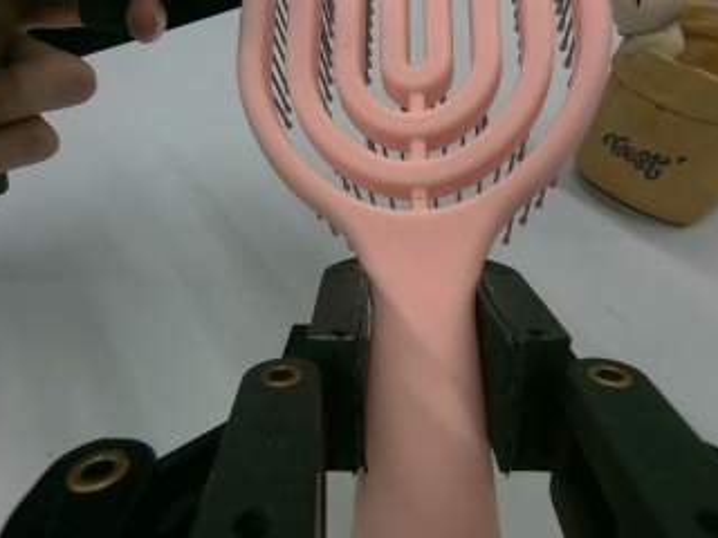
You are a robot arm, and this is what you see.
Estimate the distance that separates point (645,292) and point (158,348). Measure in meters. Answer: Around 0.218 m
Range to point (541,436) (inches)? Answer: Around 2.7 in
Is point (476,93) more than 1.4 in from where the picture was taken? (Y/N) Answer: Y
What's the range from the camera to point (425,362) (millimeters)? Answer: Around 75 mm
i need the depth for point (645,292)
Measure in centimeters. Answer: Around 21.2 cm
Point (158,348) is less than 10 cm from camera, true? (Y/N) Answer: N
